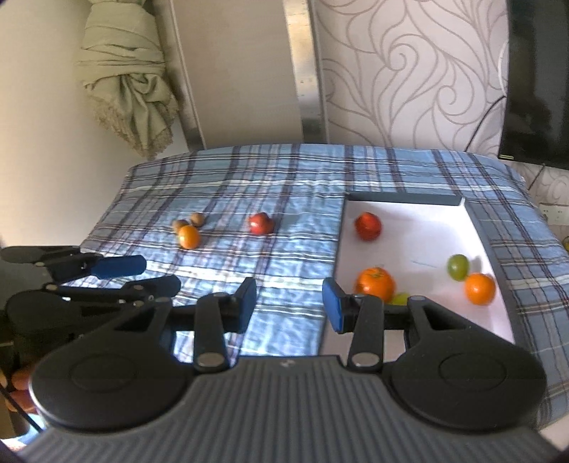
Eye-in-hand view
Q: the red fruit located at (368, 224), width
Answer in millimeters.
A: About 34 millimeters, judging by the image.
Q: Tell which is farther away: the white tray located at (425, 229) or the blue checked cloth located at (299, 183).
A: The blue checked cloth is the farther one.
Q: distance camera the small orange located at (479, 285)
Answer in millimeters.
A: The small orange located at (479, 285) sits about 200 millimeters away.
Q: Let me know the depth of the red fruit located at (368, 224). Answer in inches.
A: Close to 12.0 inches.
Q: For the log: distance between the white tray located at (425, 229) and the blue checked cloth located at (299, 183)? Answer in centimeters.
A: I'd say 23.2 centimeters.
